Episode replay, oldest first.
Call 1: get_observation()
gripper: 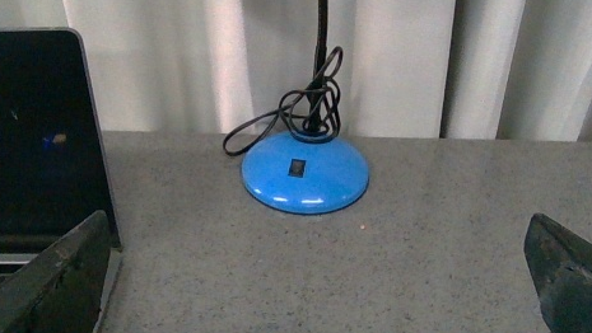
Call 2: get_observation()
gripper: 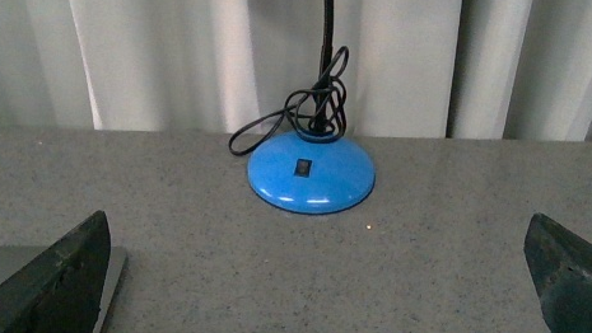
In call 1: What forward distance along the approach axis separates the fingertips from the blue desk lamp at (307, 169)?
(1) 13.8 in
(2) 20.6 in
(1) 13.8 in
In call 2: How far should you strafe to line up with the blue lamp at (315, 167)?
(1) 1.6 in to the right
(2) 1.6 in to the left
(1) 1.6 in to the right
